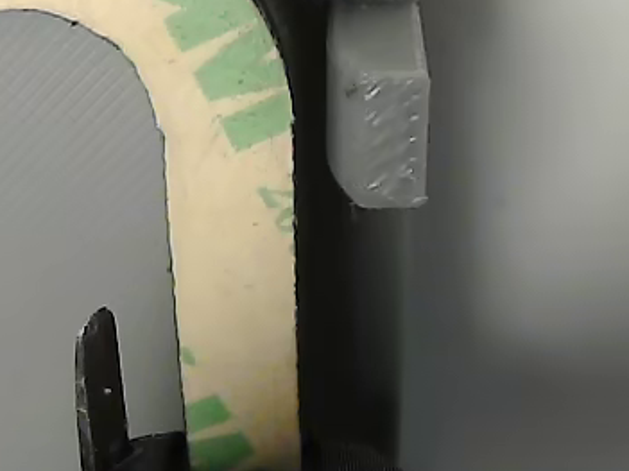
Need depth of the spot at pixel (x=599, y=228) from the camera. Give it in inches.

Depth: 7.4 inches.

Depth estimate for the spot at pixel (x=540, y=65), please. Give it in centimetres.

Approximately 17.6 centimetres.

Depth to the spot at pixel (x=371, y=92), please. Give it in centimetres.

Somewhere near 10.3 centimetres.

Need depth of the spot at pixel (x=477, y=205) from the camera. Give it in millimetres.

Looks like 187 millimetres.

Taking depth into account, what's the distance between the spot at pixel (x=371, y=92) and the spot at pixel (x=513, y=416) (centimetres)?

Looks like 11.4 centimetres.

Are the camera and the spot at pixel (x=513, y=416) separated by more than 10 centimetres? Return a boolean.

True

